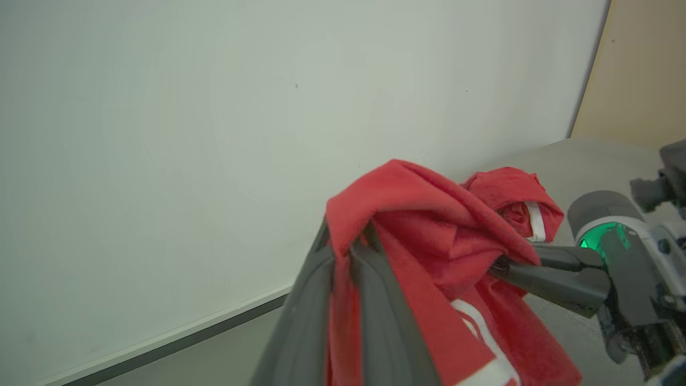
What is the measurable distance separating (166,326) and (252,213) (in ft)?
1.111

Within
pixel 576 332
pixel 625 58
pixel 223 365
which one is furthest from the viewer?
pixel 625 58

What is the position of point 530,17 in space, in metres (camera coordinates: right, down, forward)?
(0.639, -0.635, 0.845)

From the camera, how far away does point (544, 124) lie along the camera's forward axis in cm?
119.7

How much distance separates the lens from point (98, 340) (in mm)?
518

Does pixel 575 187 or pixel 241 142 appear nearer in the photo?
pixel 241 142

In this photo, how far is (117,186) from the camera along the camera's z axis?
0.446m

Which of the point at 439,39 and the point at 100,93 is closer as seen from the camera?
the point at 100,93

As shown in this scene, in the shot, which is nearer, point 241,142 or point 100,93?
point 100,93

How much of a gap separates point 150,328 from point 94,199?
32.7 centimetres

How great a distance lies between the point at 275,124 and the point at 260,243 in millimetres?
290

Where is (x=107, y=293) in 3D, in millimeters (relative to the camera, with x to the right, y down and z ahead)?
(-479, 183, 497)

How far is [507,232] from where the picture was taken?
141 mm

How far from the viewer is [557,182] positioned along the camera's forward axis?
74.6cm

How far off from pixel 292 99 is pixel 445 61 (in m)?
0.477

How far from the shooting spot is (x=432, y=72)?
2.371 ft

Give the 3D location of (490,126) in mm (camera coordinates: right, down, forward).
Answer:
(552, -290, 966)

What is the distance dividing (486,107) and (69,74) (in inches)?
42.51

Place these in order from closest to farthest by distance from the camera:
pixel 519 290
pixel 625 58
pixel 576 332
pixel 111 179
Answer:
1. pixel 519 290
2. pixel 576 332
3. pixel 111 179
4. pixel 625 58

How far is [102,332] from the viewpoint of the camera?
1.699ft

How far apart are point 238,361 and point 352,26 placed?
828 millimetres

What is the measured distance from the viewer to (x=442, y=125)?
2.713 ft

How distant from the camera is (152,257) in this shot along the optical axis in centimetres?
52.0
